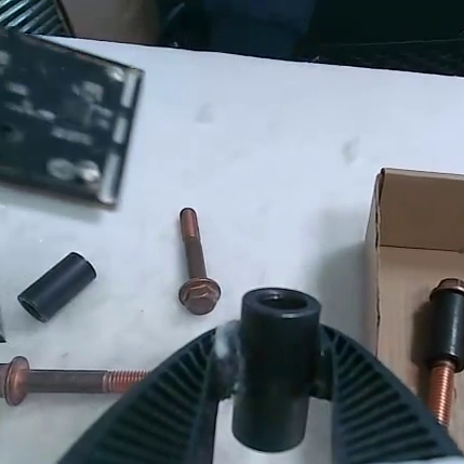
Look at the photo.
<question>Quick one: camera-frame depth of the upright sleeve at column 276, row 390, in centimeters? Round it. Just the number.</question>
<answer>12</answer>
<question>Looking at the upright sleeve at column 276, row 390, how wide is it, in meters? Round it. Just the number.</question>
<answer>0.02</answer>
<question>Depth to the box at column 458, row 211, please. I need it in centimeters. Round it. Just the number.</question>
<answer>25</answer>
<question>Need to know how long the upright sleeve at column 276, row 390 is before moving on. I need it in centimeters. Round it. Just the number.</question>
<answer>4</answer>
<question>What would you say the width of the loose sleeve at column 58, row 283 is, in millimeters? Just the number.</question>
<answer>18</answer>
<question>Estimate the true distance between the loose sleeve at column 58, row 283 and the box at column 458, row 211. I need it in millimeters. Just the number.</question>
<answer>201</answer>
